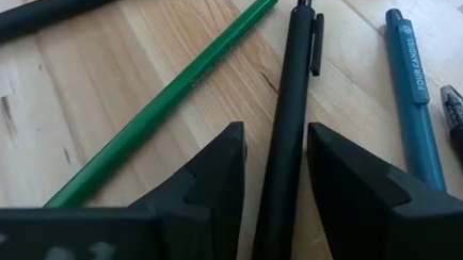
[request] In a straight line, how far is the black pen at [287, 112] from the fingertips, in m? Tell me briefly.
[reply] The gap between the jaw tips and the black pen at [287, 112] is about 0.009 metres.
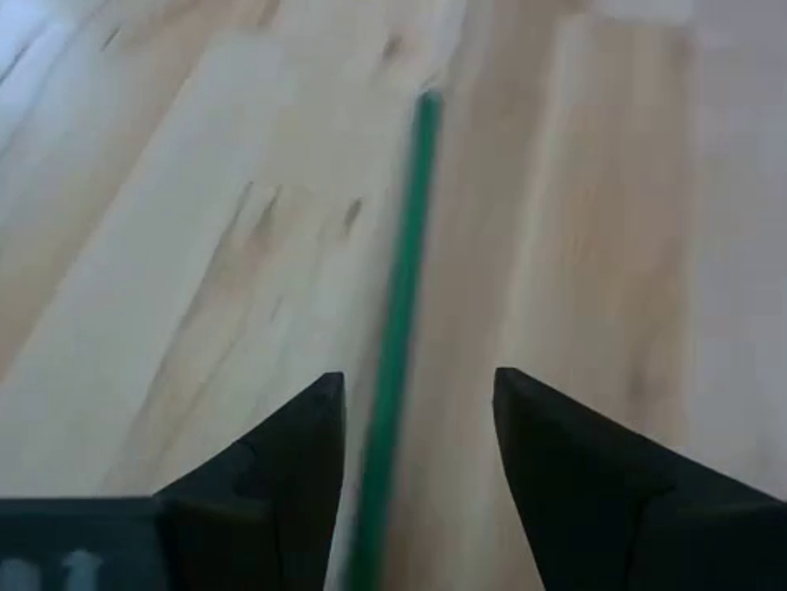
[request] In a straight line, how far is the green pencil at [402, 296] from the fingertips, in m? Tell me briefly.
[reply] The gap between the jaw tips and the green pencil at [402, 296] is about 0.048 metres.
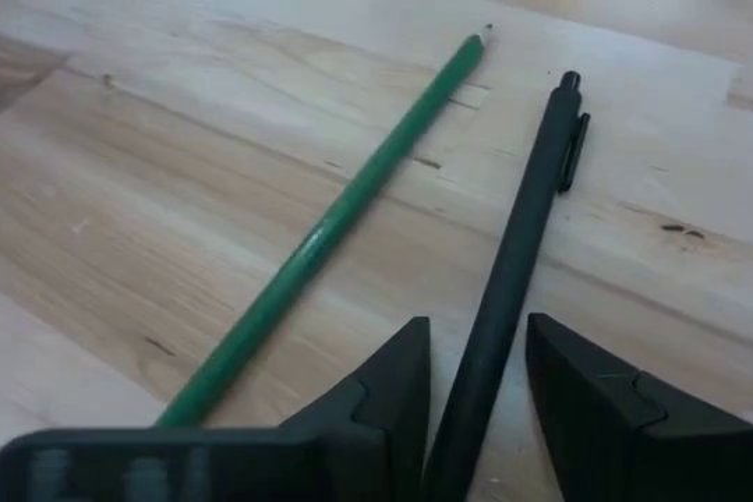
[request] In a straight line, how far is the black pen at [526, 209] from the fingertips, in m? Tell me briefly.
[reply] The gap between the jaw tips and the black pen at [526, 209] is about 0.035 metres.
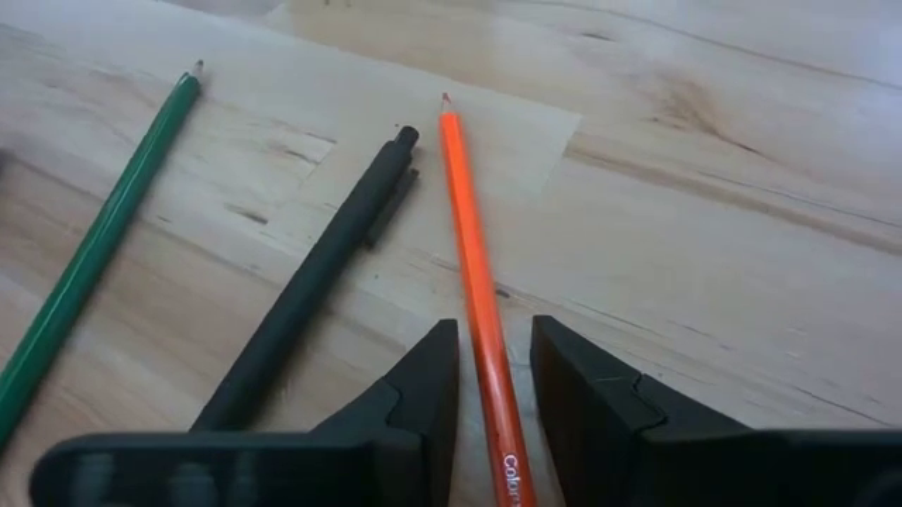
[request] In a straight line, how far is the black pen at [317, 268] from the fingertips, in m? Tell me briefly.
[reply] The gap between the jaw tips and the black pen at [317, 268] is about 0.050 metres.
